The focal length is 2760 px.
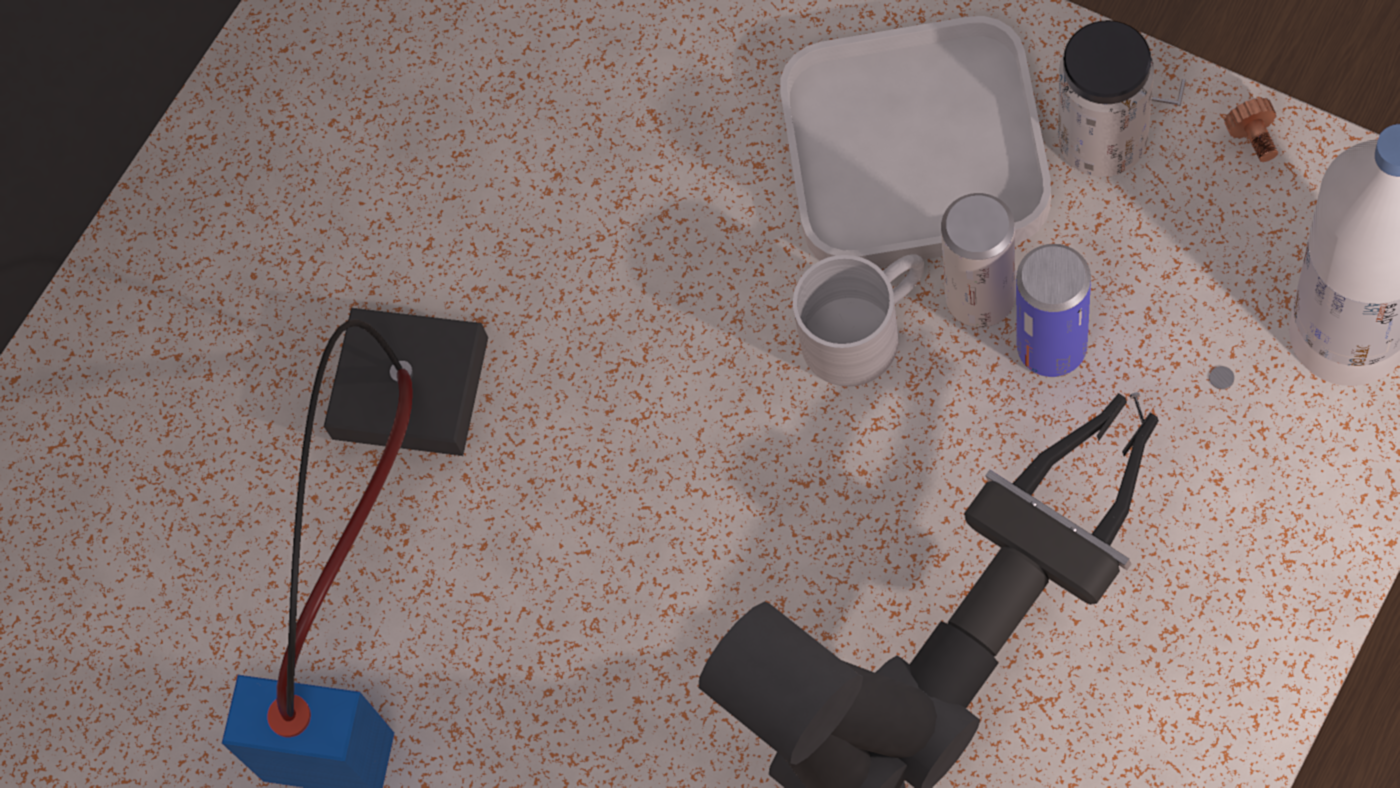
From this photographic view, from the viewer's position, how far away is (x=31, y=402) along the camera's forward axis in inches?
85.19

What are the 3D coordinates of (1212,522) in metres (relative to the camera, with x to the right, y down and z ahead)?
(0.376, 0.094, 2.023)

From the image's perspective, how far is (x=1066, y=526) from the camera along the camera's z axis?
1906 mm

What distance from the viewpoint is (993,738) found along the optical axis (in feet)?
6.501

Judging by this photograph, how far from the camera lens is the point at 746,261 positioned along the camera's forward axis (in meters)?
2.141

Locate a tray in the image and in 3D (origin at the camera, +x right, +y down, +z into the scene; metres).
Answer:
(911, 136), at (0.166, -0.202, 2.161)

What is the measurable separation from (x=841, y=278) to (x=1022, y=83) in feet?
0.739

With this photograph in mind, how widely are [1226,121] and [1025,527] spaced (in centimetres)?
40.6

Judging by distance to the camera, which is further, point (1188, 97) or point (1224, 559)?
point (1188, 97)

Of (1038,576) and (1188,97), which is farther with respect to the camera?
(1188,97)

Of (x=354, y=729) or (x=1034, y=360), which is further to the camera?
(x=1034, y=360)

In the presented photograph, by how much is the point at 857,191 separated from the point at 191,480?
0.562 m

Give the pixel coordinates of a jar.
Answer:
(1105, 98)

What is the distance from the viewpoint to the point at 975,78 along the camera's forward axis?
85.57 inches

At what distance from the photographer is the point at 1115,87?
2012 mm

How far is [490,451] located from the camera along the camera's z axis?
2106 mm

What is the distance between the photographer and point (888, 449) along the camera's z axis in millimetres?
2071

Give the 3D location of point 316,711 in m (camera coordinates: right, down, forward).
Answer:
(-0.267, 0.221, 1.921)

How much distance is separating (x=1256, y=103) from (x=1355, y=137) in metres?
0.087
